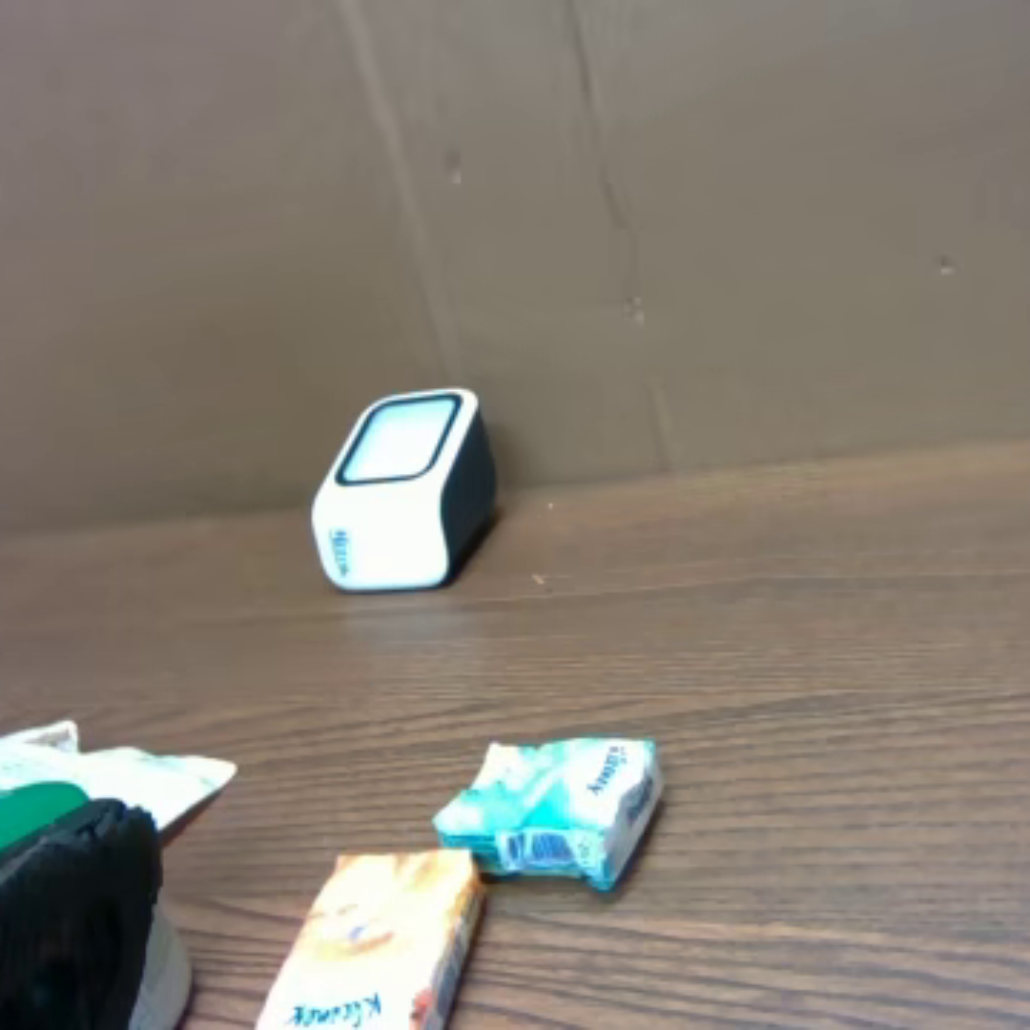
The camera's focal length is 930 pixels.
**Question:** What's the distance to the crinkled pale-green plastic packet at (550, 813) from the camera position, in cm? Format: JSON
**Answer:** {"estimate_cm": 32.6}

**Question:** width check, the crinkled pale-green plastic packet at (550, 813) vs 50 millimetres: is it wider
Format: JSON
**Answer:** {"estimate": true}

